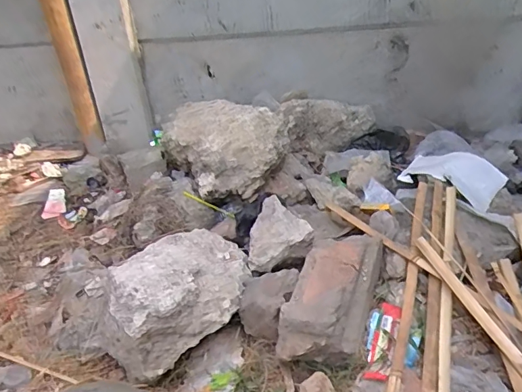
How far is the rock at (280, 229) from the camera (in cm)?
115.6
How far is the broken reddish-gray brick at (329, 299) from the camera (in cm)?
99.5
